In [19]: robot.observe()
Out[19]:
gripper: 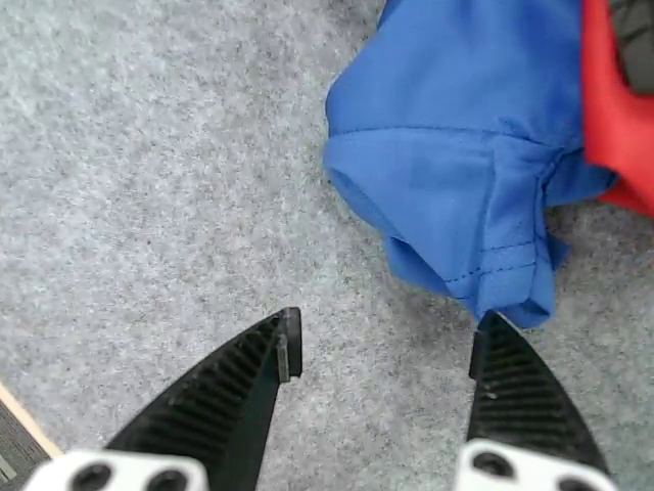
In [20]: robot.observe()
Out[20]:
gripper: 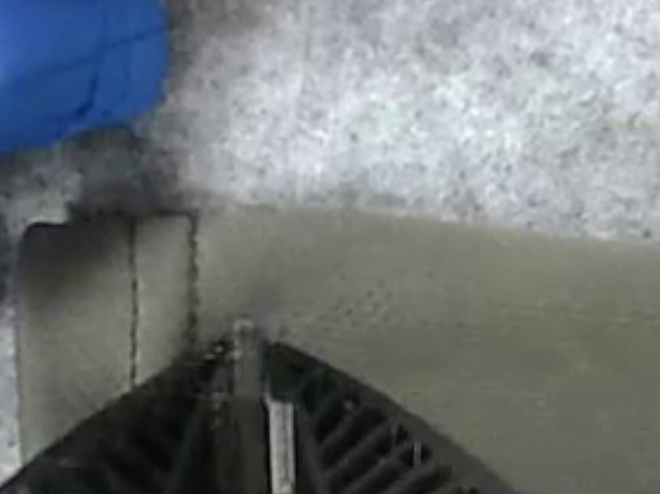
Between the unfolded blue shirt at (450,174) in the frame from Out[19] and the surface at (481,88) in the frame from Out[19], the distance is 0.9in.
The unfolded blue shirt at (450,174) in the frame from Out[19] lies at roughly 5.1in from the camera.
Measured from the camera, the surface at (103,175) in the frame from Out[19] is 7.1in away.
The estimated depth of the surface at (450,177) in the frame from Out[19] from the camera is 5.1in.
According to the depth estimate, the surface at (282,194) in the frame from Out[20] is 4.9in from the camera.
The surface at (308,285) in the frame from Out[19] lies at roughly 7.2in from the camera.
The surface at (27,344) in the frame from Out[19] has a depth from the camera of 7.6in.
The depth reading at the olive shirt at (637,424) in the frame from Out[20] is 4.9in.
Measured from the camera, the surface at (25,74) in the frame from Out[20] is 3.5in away.
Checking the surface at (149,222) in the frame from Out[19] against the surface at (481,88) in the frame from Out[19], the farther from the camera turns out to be the surface at (149,222) in the frame from Out[19].
